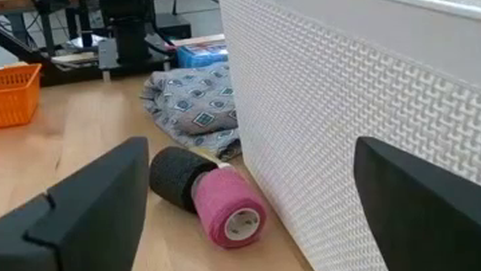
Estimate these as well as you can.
**Question:** Suppose a robot drags the white perforated bin at x=473, y=62 a little to the right. Relative to the image, is that away from the centre or toward the centre?
**Answer:** Away from the centre

**Question:** Would turning the camera to the left make the white perforated bin at x=473, y=62 drift toward the edge of the frame?
**Answer:** Yes

